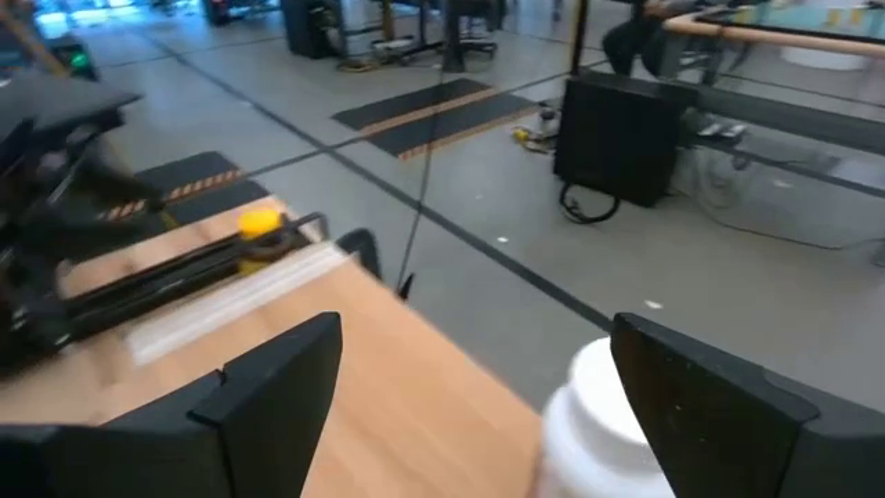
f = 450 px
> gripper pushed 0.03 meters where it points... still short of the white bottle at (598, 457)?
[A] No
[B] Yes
B
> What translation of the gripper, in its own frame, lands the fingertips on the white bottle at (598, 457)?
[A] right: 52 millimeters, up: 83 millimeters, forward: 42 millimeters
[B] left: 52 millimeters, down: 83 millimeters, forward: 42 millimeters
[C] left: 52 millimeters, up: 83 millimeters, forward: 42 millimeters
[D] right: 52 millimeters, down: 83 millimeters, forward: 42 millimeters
D
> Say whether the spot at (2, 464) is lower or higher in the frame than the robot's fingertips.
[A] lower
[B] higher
A
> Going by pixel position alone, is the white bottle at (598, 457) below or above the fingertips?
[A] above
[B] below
B
